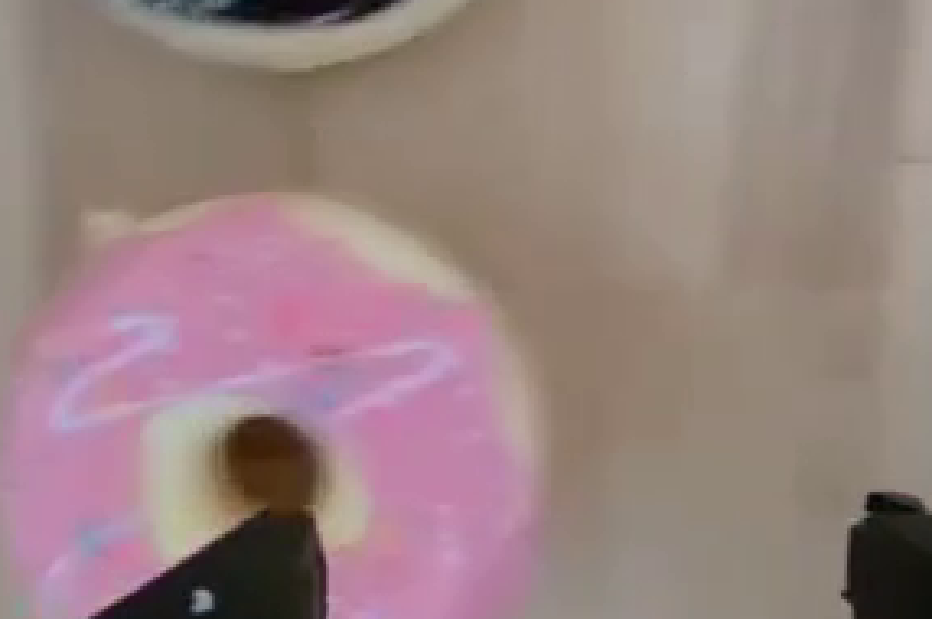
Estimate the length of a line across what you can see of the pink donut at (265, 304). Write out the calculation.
True size ≈ 8.1 cm
Edge pixels: (19, 366), (535, 517)
Apparent size = √((535 − 19)² + (517 − 366)²) = 538 px
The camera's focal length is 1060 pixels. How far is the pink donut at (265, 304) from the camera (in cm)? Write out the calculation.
Distance from the camera = focal length × true size / apparent size = 1060 × 8.1 / 538 = 16.0 cm
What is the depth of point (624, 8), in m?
0.167
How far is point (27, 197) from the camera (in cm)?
17.7
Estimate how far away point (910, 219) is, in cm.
17.1
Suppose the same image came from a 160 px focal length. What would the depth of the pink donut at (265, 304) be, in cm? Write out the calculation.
Distance from the camera = focal length × true size / apparent size = 160 × 8.1 / 538 = 2.4 cm
